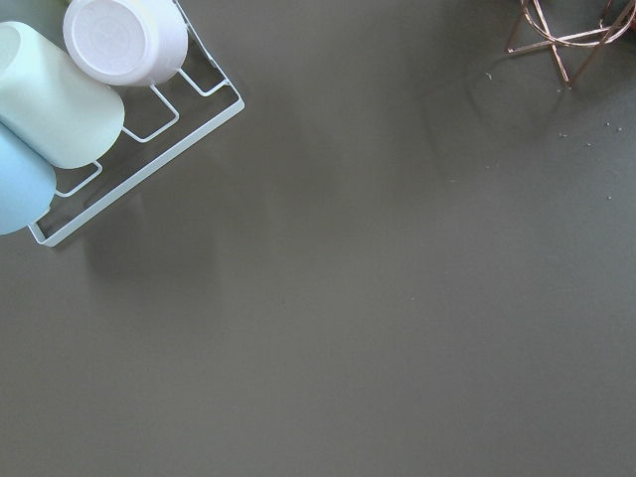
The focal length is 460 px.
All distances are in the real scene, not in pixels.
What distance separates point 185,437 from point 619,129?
0.443 meters

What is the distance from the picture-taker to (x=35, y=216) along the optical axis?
0.343 m

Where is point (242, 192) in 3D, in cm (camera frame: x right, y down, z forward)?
(-6.8, -4.4, 41.6)

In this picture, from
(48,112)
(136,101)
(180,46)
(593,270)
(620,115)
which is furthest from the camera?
(136,101)

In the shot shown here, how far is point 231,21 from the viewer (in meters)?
0.455

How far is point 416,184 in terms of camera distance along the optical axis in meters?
0.399

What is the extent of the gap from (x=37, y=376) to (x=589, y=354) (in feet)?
1.501

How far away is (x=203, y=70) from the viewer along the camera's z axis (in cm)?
44.4

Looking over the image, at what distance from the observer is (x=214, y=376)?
1.261ft

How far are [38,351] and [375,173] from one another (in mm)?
336

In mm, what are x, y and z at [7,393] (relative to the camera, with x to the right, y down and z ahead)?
(-272, 133, 402)

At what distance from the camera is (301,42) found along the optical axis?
441 millimetres

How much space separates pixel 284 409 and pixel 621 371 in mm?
261

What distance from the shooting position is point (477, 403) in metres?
0.357

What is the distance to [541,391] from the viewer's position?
0.353m

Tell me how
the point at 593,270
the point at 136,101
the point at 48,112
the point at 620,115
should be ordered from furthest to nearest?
the point at 136,101 > the point at 620,115 > the point at 593,270 > the point at 48,112

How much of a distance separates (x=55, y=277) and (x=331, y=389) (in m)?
0.268

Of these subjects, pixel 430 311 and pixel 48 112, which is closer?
pixel 48 112

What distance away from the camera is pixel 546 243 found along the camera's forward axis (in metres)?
0.376

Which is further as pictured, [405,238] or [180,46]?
[405,238]

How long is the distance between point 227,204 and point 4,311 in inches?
8.87

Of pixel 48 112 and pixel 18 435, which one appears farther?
pixel 18 435

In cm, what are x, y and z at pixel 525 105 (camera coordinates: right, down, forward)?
(18.0, -11.8, 40.3)
